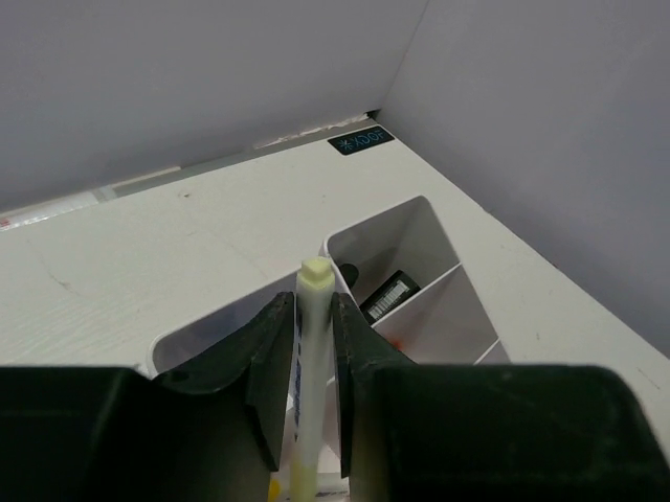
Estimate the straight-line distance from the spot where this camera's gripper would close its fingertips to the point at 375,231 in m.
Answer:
0.111

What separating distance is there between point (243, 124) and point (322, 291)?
37.3cm

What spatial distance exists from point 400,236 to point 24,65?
279 millimetres

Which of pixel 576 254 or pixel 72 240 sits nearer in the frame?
pixel 72 240

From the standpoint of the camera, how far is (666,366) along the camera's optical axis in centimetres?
43.4

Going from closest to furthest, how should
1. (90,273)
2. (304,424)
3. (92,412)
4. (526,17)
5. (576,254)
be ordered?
(92,412) → (304,424) → (90,273) → (526,17) → (576,254)

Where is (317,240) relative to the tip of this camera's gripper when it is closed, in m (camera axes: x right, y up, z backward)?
(-0.004, 0.031, -0.254)

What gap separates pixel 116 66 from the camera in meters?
0.316

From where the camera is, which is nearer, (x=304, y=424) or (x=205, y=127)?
(x=304, y=424)

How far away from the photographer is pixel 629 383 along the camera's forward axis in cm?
40.3

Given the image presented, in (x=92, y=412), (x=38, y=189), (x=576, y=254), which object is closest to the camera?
(x=92, y=412)

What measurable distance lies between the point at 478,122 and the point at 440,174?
8.3 cm

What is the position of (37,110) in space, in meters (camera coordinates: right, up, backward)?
(-0.214, 0.107, -0.299)

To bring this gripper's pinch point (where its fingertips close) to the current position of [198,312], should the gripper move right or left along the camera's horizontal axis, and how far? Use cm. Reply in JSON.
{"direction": "left", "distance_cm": 9.3}

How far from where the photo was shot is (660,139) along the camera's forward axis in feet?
1.363

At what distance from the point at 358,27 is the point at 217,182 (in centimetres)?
24.8

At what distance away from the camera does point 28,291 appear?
285 mm

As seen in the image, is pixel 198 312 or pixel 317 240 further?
pixel 317 240

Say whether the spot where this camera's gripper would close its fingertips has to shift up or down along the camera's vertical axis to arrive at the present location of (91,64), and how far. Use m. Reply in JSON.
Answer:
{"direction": "up", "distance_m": 0.159}

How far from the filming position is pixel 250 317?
181mm

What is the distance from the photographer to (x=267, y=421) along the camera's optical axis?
82 millimetres

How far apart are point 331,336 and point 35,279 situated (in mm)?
255

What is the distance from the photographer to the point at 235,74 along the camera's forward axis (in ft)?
1.317

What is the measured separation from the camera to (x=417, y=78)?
1.900 feet

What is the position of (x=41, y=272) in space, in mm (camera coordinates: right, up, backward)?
(-208, -13, -296)

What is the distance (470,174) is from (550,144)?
0.110 m

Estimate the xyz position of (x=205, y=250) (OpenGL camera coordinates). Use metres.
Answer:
(-0.104, 0.004, -0.353)
